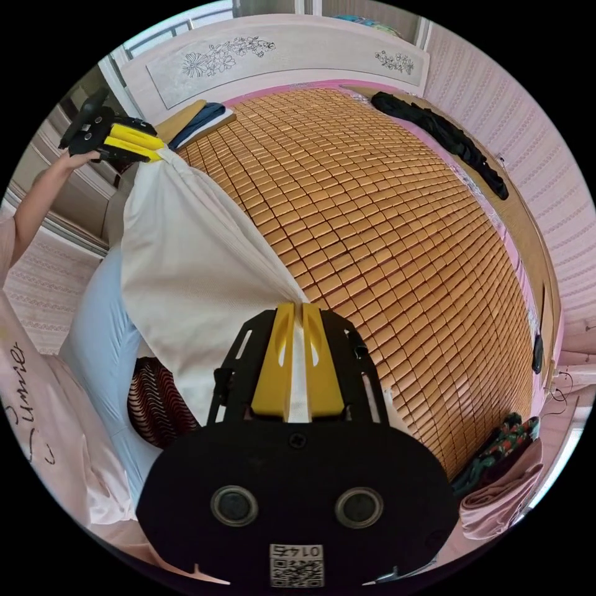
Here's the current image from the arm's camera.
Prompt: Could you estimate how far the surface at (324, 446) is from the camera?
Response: 4.3 centimetres.

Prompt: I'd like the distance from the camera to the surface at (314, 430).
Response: 4.7 centimetres.

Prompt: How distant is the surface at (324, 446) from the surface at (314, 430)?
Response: 0.6 centimetres.

